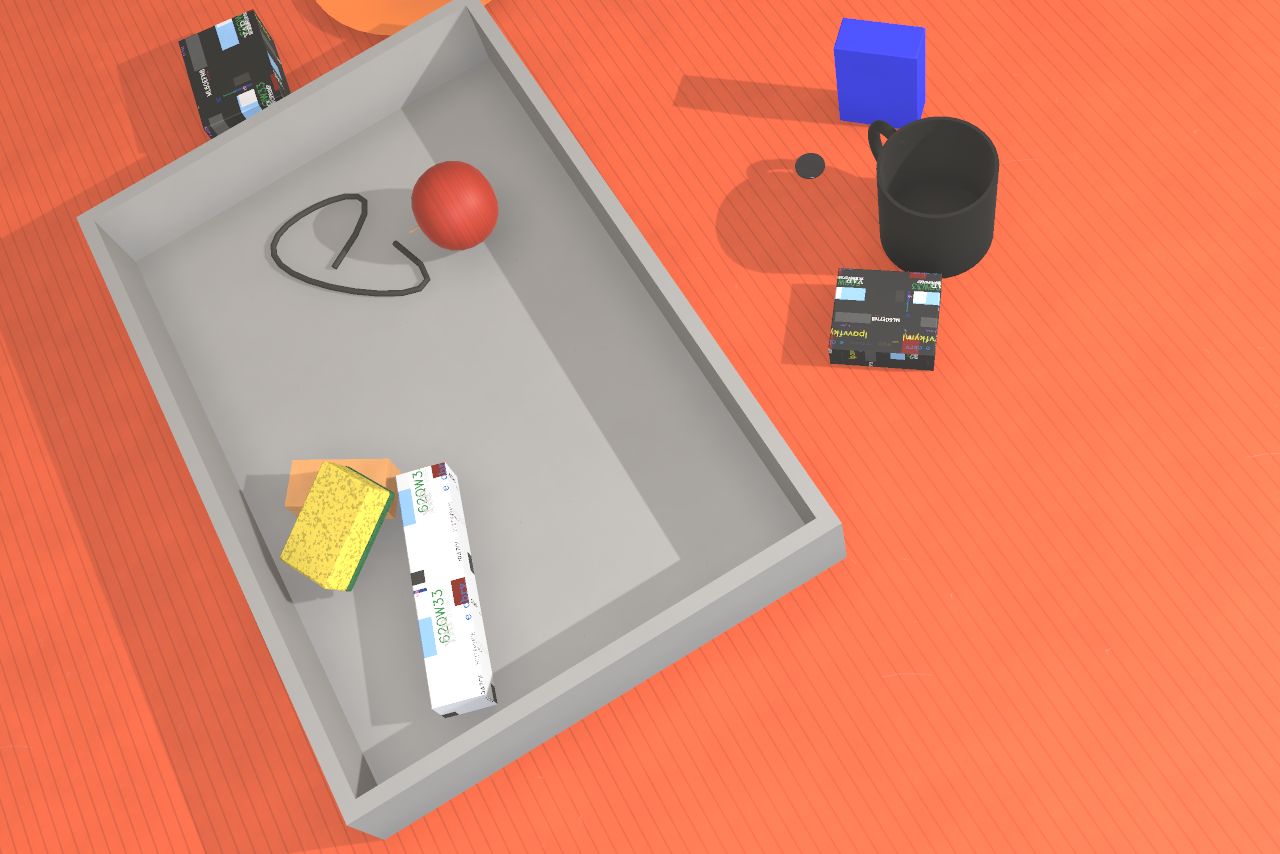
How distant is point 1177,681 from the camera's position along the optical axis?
97.1 cm

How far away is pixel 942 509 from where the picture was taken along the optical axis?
3.450 feet

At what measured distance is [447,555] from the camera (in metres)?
1.070

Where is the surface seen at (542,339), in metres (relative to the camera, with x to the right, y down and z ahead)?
(-0.081, -0.073, 1.171)

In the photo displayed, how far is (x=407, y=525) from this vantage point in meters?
1.086

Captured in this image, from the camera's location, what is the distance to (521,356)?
3.831 ft

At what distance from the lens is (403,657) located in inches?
42.52

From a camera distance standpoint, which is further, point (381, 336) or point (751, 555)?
point (381, 336)

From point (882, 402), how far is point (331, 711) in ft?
1.575

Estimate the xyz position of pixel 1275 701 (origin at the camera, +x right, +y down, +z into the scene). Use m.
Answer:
(0.432, 0.187, 0.955)

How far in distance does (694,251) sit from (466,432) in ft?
0.801

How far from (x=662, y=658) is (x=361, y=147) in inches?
22.47

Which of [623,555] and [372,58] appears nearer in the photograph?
[623,555]

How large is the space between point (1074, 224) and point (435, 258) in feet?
1.759

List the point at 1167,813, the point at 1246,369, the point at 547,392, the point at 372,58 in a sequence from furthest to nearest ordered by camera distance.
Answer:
the point at 372,58
the point at 547,392
the point at 1246,369
the point at 1167,813

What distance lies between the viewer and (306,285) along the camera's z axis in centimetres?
123.7

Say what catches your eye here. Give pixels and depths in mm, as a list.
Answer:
- mug (935, 184): 1160 mm

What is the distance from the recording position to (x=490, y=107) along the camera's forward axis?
1278 mm
